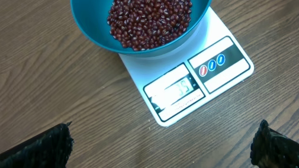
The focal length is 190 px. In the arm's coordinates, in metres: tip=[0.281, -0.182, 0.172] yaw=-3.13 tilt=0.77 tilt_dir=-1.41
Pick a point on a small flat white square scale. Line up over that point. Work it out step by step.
Small flat white square scale: at (227, 73)
Where the gripper would land: (183, 131)
Error right in the picture ≈ 0.062 m
Error up in the picture ≈ 0.076 m
Picture right, in the arm's axes = (cos(yaw), sin(yaw)) = (cos(-3.13), sin(-3.13)) = (-1.000, -0.012)
Picture up, in the arm's axes = (-sin(yaw), cos(yaw)) = (0.012, -1.000)
Move = error right · picture right + error up · picture up = 0.062 · (-1.000, -0.012) + 0.076 · (0.012, -1.000) = (-0.061, -0.077) m
New position = tip + move = (0.281, -0.182) + (-0.061, -0.077) = (0.220, -0.259) m
Distance to move = √((-0.061)² + (-0.077)²) = 0.098 m
Lined up before the move (within 0.02 m)? 0.098 ≥ 0.02, so no
